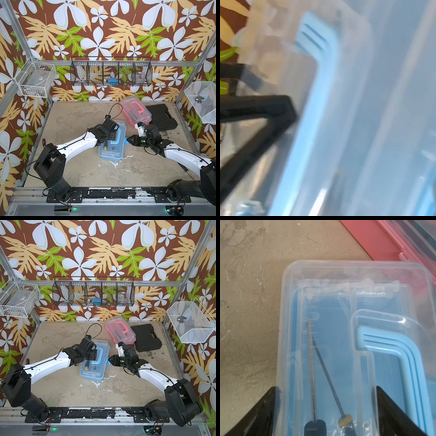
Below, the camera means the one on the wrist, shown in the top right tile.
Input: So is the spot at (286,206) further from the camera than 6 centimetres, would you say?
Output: Yes.
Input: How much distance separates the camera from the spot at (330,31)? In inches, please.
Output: 4.8 inches.
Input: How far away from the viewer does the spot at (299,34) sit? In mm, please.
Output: 147 millimetres.
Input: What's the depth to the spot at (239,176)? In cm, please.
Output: 14.7 centimetres.
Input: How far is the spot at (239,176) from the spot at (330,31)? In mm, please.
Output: 81 millimetres.
